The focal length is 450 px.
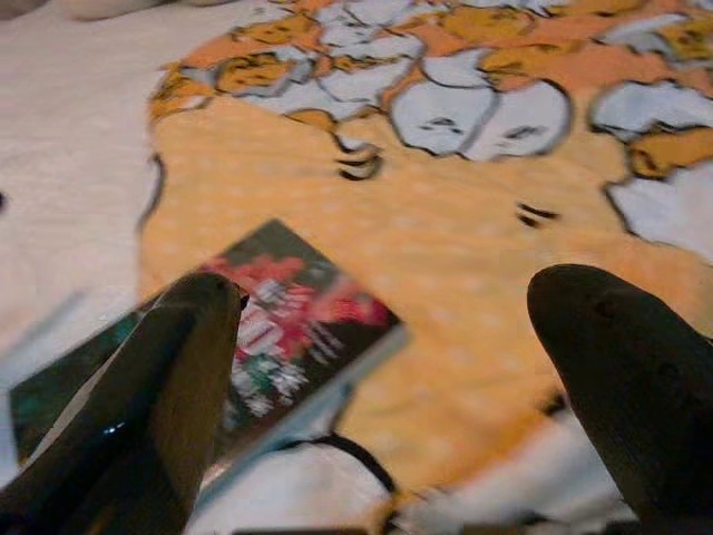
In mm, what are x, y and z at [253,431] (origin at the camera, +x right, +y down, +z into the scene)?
(-50, 82, 216)

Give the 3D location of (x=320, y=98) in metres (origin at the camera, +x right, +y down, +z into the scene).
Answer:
(-0.044, -0.191, 0.524)

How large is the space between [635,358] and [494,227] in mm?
237

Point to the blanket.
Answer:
[468, 223]

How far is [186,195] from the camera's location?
37.1 centimetres

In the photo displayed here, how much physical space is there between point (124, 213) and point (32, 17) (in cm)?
108.4

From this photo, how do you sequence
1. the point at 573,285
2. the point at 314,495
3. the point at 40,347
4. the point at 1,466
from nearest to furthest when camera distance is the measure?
1. the point at 573,285
2. the point at 314,495
3. the point at 1,466
4. the point at 40,347

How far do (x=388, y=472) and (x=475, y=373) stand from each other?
65 mm

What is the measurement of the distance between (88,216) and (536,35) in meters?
0.558

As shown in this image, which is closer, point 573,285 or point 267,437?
point 573,285

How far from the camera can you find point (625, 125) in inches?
15.11

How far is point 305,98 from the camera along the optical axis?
0.530 metres

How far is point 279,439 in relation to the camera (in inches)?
8.53

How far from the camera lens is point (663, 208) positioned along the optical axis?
1.018 feet

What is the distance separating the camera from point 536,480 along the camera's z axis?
0.527ft

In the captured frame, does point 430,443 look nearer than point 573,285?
No

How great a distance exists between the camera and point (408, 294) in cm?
26.8

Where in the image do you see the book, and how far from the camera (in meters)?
[279,333], 0.253 meters

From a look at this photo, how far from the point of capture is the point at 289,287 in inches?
10.98
